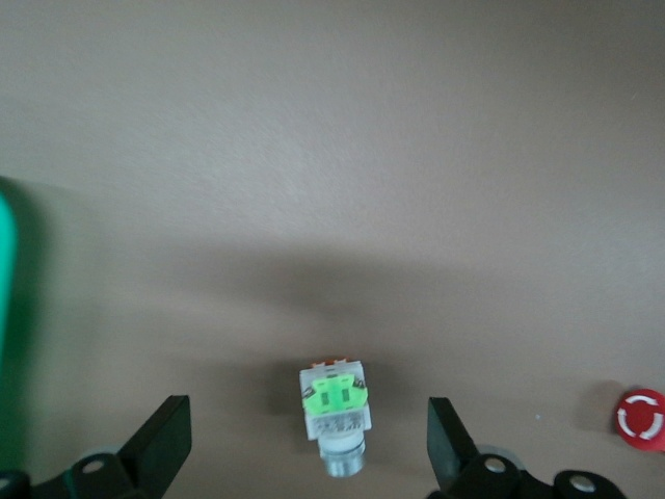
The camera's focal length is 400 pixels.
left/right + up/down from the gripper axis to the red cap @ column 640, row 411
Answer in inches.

right 8.5 inches, down 2.1 inches

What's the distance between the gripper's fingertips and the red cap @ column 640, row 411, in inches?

9.6 inches

